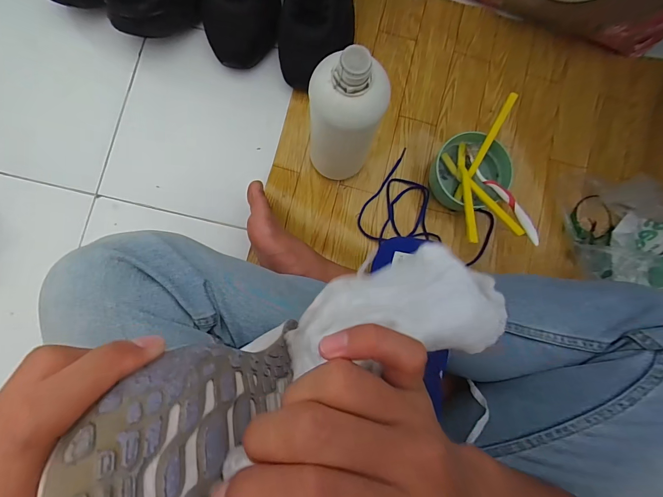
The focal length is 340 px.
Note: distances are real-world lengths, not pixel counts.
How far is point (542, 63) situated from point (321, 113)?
453 millimetres

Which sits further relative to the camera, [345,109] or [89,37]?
[89,37]

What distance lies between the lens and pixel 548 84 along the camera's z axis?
55.8 cm

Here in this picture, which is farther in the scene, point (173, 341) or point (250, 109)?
point (250, 109)

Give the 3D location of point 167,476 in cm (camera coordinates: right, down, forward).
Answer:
(-6.1, 8.5, 12.6)

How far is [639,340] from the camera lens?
300 mm

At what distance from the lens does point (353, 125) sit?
34.2 centimetres

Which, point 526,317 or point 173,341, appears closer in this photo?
point 173,341

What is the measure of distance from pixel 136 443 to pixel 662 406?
391 mm

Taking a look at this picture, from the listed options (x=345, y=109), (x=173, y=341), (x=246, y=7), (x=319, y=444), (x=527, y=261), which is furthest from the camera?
(x=527, y=261)

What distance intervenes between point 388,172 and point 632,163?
0.40m

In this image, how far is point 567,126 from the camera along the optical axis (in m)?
0.55

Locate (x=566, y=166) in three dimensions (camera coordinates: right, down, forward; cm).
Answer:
(37.6, -13.1, 54.0)

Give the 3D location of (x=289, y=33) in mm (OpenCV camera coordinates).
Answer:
(-62, -316, 498)

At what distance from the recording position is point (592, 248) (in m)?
0.51

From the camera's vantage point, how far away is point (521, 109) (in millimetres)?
554

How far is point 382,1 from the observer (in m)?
0.56

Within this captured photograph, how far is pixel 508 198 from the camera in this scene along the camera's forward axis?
462 millimetres

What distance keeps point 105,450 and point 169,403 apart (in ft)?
0.09

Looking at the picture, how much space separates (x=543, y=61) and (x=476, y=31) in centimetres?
12.1

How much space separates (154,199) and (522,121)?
1.956 ft

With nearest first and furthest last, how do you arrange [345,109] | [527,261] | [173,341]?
[173,341], [345,109], [527,261]

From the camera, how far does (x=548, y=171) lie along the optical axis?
0.54 m
